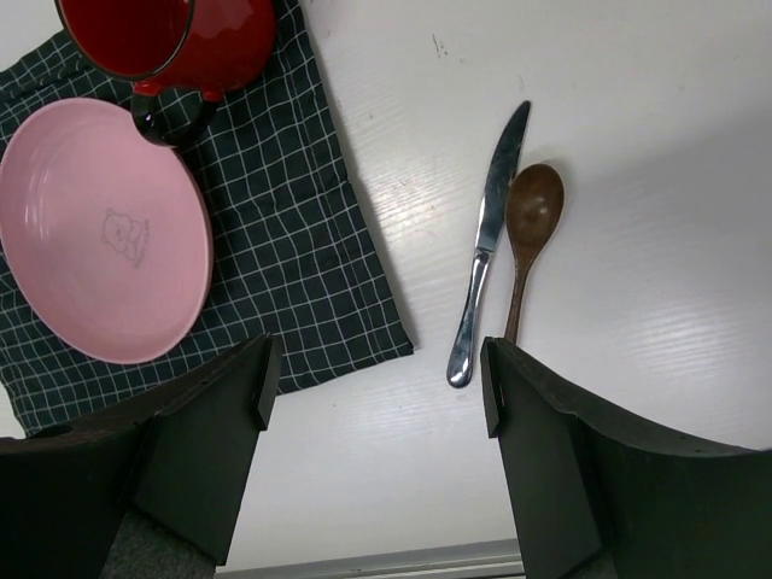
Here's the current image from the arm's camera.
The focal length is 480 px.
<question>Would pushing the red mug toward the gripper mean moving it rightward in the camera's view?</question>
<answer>Yes</answer>
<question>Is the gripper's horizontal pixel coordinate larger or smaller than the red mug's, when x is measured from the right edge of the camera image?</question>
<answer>Smaller</answer>
